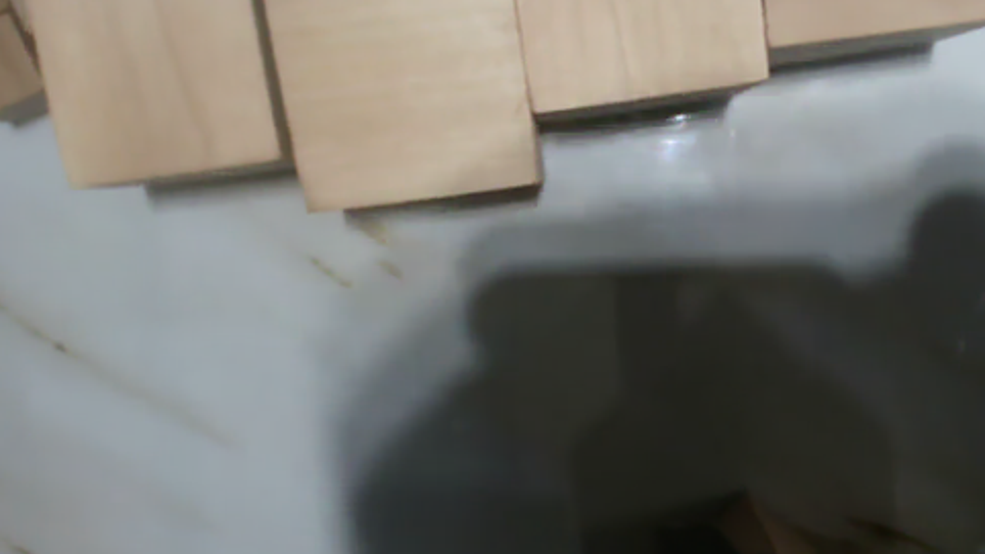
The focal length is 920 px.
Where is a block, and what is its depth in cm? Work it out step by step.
Location: (399, 54)
Endpoints: (284, 96), (521, 62)
Apparent size = sqrt((521 - 284)**2 + (96 - 62)**2) = 239 px
True size ~ 4.9 cm
Depth = focal length * true size / apparent size = 920 * 4.9 / 239 = 18.9 cm
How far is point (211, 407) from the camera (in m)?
0.253
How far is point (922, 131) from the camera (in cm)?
23.0
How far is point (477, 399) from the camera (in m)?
0.249
